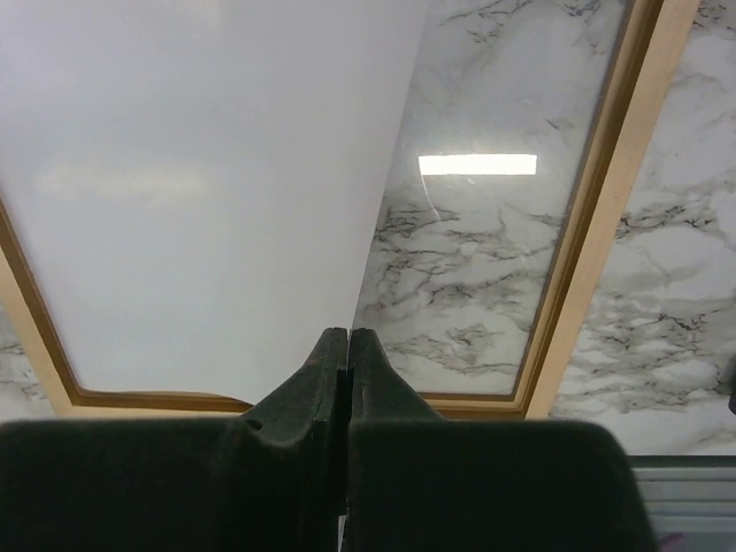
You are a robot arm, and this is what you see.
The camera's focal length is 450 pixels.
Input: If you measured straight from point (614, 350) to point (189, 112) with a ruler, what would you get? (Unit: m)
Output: That's roughly 0.293m.
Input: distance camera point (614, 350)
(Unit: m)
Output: 0.298m or so.
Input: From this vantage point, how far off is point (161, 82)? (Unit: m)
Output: 0.210m or so.
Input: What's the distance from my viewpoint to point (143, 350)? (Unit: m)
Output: It's roughly 0.299m from the lens.
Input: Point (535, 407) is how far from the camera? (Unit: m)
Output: I'd say 0.301m.
